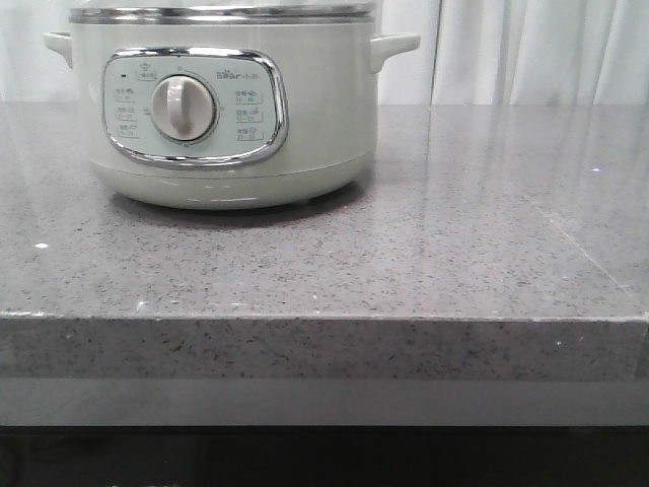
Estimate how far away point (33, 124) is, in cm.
85.5
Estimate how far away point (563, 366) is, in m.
0.26
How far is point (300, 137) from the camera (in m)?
0.34
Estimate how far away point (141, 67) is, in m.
0.31
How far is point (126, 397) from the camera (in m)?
0.29
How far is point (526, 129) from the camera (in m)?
0.84
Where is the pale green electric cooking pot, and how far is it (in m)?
(177, 116), 0.296 m
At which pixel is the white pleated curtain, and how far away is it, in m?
(469, 52), 0.811 m
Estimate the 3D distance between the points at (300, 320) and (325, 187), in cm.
14.1
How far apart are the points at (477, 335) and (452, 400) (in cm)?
6.3
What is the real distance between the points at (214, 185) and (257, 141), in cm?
4.2
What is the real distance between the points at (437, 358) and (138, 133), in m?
0.23
